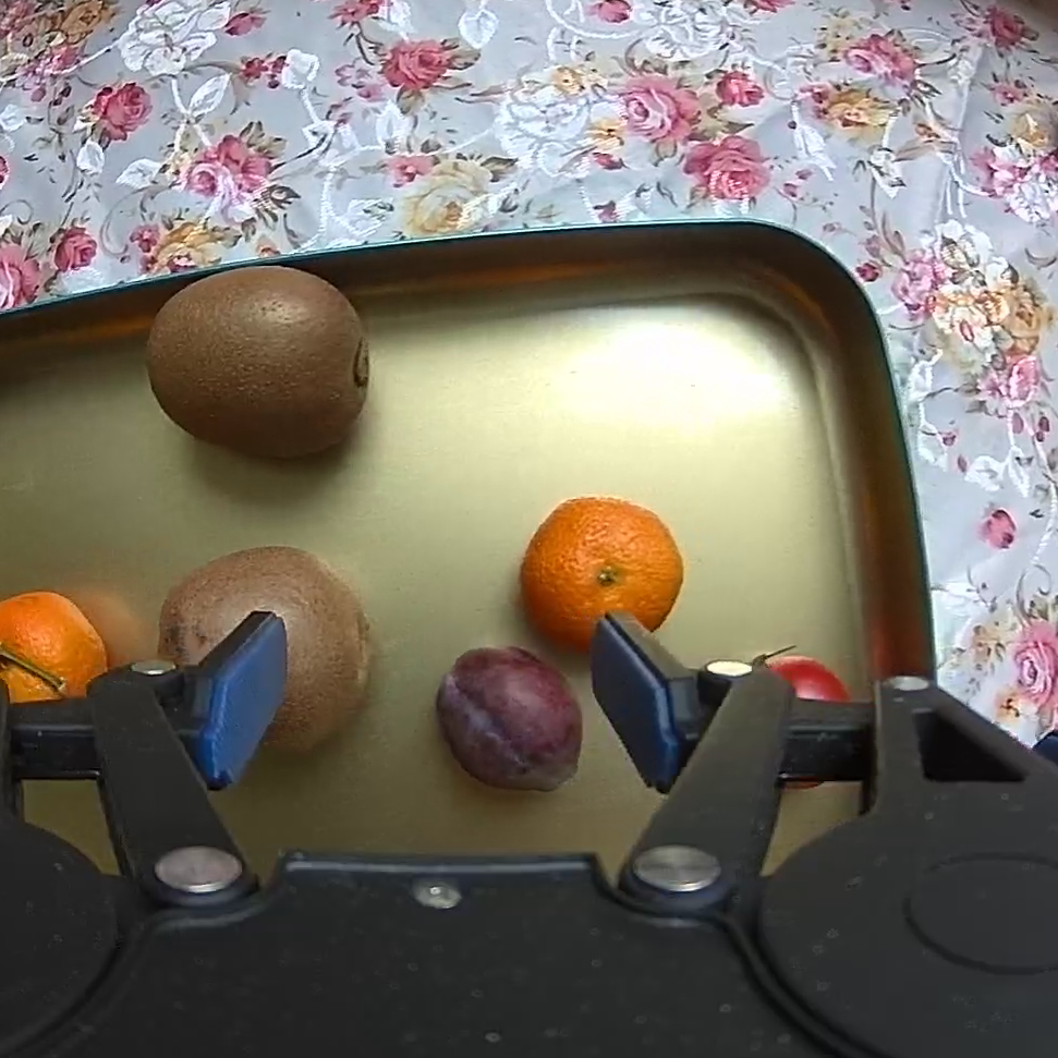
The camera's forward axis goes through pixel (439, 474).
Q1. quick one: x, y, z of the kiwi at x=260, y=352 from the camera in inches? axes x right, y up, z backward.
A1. -1.7, 0.8, -7.7

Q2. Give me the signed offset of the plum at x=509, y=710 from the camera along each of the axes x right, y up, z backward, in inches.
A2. 0.7, -2.6, -7.6

